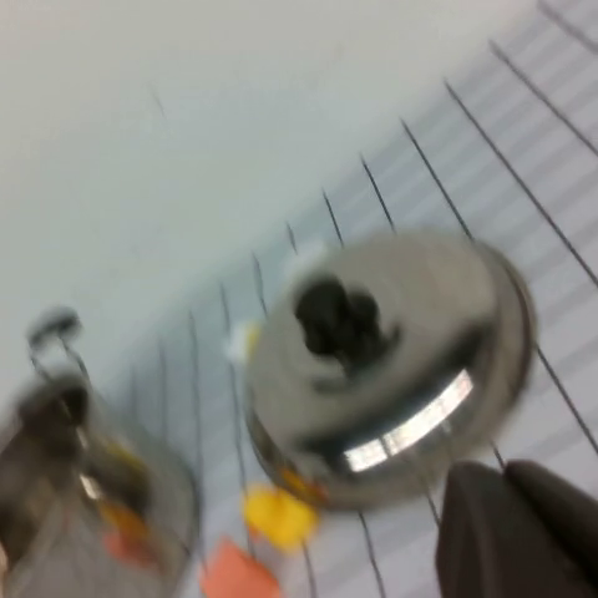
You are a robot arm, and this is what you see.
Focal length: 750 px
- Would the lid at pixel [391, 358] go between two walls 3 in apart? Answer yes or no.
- No.
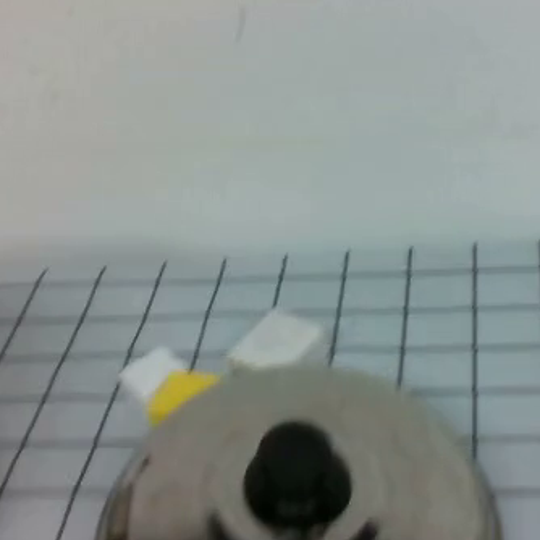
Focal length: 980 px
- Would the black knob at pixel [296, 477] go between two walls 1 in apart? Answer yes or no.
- No.
